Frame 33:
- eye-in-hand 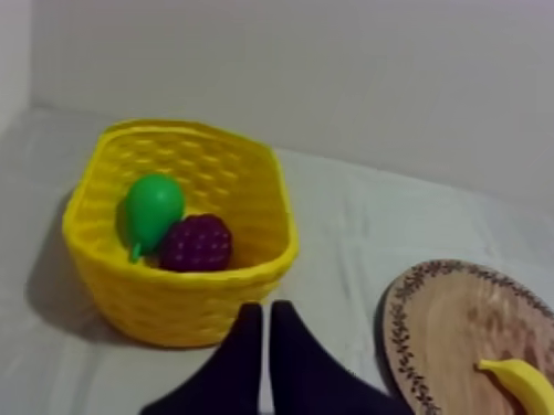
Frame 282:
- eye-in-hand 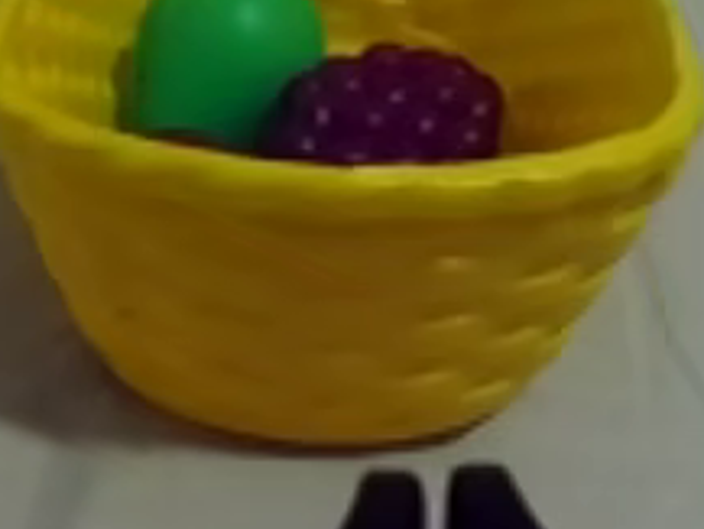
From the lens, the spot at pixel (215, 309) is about 30.0 centimeters away.
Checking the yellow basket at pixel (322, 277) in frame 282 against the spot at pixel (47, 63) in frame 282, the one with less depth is the yellow basket at pixel (322, 277) in frame 282.
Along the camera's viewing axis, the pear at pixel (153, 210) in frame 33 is 40.7 centimeters out.
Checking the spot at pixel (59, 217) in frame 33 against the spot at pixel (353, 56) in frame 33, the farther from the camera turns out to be the spot at pixel (353, 56) in frame 33.
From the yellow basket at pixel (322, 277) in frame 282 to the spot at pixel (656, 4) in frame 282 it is 12.4 centimeters.
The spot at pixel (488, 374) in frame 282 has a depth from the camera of 33.5 centimeters.
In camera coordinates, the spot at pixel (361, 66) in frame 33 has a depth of 63.8 centimeters.
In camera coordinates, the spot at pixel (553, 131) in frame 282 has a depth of 41.9 centimeters.
